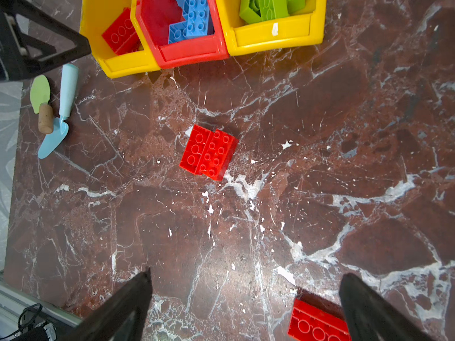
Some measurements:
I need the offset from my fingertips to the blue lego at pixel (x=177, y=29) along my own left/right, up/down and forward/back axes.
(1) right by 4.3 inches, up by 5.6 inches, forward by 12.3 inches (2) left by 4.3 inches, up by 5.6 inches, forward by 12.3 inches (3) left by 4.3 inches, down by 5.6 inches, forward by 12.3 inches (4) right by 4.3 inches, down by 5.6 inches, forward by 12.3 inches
2

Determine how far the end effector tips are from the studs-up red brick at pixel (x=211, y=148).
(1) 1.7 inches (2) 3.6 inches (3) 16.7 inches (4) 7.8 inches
4

